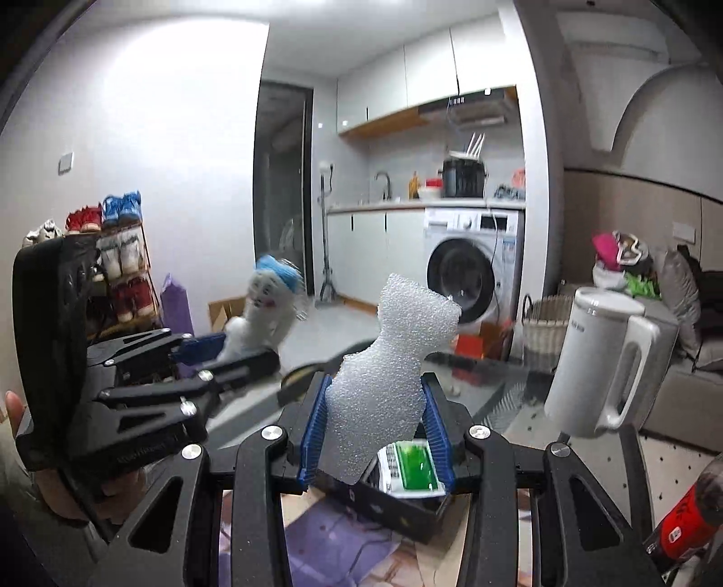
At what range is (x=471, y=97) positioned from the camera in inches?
51.93

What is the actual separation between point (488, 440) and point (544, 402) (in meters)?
0.521

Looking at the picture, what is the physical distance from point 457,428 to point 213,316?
1.633m

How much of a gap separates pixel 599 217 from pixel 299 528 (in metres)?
1.984

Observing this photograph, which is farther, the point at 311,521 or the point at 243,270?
the point at 243,270

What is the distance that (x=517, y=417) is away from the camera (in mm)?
439

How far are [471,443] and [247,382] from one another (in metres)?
0.121

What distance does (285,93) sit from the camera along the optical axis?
1.883 m

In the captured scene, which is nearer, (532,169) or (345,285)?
(532,169)

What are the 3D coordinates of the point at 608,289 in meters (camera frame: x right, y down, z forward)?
(1.207, -0.121, 1.049)

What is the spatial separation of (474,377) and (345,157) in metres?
2.562

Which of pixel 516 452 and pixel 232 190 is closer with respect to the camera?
pixel 516 452

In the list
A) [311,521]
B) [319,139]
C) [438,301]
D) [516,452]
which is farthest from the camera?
[319,139]

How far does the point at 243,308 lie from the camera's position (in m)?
1.454

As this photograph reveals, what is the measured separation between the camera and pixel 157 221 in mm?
1095

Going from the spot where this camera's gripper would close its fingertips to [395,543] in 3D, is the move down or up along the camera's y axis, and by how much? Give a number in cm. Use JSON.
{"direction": "down", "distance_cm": 20.8}

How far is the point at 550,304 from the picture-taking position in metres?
1.178

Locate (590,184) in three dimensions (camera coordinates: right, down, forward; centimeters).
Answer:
(136.7, -81.5, 121.9)

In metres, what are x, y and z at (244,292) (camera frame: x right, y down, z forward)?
(-0.780, -0.124, 1.523)

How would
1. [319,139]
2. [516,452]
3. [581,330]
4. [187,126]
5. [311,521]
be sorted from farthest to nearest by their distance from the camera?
1. [319,139]
2. [187,126]
3. [581,330]
4. [311,521]
5. [516,452]

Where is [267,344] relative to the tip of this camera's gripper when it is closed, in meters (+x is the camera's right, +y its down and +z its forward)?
(-0.067, -0.017, 0.031)

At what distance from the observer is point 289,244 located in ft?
7.961

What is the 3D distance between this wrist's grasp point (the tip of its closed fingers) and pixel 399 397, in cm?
2.5

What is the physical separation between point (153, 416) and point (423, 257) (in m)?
1.783

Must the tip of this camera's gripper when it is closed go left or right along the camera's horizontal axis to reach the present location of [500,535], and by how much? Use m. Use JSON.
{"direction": "right", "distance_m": 0.026}

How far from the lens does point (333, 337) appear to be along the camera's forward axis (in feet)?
6.149

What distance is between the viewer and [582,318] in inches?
12.87
